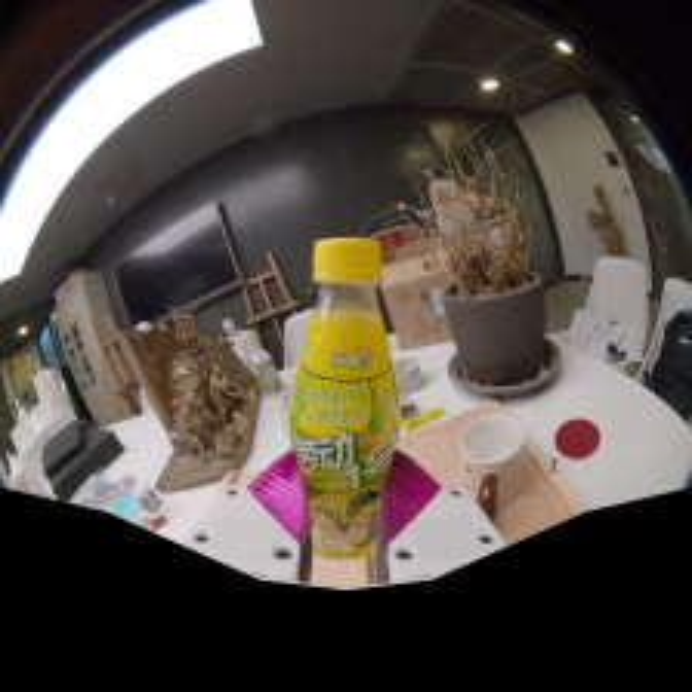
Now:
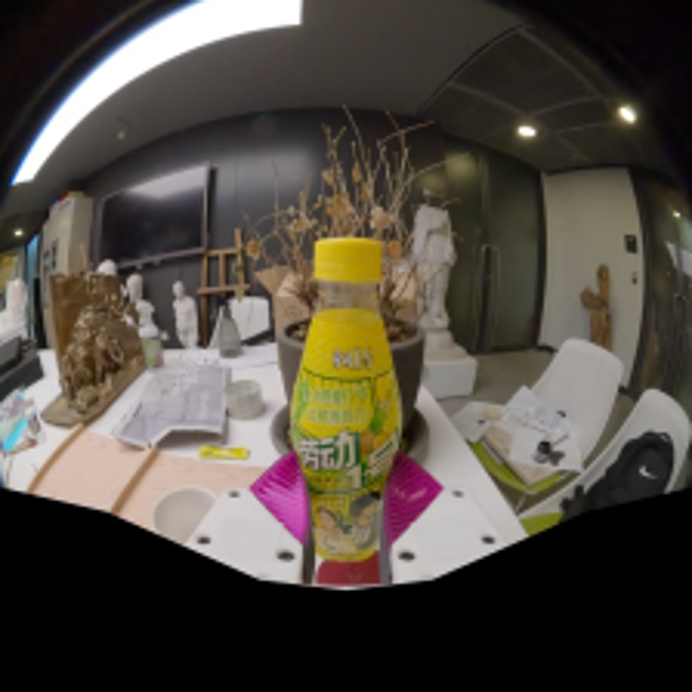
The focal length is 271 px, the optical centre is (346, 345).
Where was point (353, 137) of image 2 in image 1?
[342, 137]
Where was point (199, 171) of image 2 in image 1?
[207, 210]
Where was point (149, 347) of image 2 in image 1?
[266, 372]
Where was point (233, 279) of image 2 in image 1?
[279, 300]
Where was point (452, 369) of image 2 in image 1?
hidden
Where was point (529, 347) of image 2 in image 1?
[559, 280]
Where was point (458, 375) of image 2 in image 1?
hidden
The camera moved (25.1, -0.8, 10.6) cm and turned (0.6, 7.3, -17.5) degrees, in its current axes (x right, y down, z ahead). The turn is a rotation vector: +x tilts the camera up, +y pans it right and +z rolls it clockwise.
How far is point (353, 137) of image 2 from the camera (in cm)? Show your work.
Match in image 1: (342, 137)
Lens distortion: too large to triangulate
Depth ≈ 201.7 cm
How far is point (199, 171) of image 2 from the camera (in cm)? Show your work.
Match in image 1: (207, 210)
Lens distortion: too large to triangulate
Depth ≈ 184.0 cm
